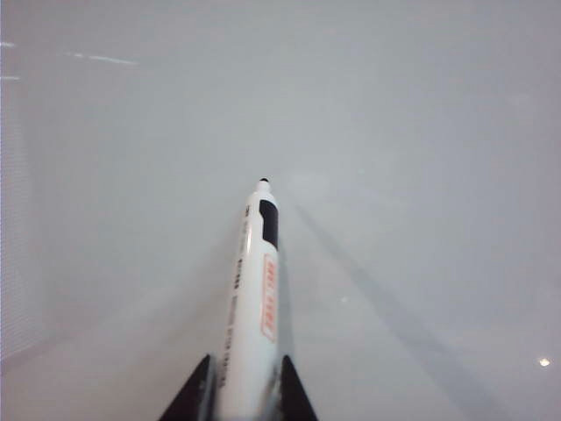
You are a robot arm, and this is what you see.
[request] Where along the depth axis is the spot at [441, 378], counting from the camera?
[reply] roughly 183 millimeters
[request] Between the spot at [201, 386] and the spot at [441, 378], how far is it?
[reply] roughly 140 millimeters
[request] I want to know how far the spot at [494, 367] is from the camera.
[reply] roughly 172 millimeters
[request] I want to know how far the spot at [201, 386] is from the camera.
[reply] roughly 83 millimeters
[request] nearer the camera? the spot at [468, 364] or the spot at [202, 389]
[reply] the spot at [202, 389]
